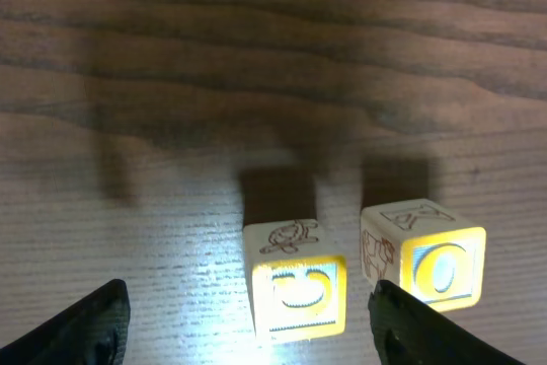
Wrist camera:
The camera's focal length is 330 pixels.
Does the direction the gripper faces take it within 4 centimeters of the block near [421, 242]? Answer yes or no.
No

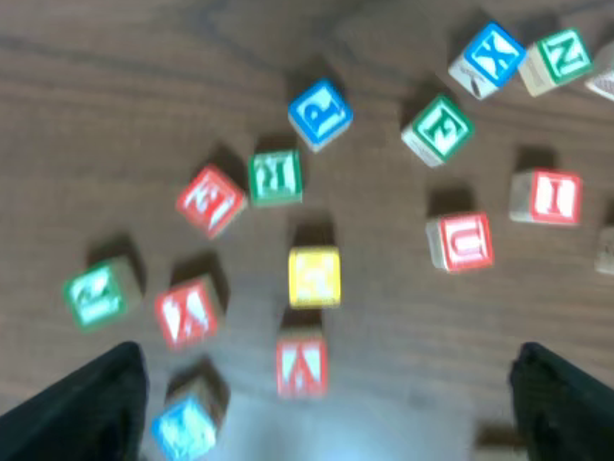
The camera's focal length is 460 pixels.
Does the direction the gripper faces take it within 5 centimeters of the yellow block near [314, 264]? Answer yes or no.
No

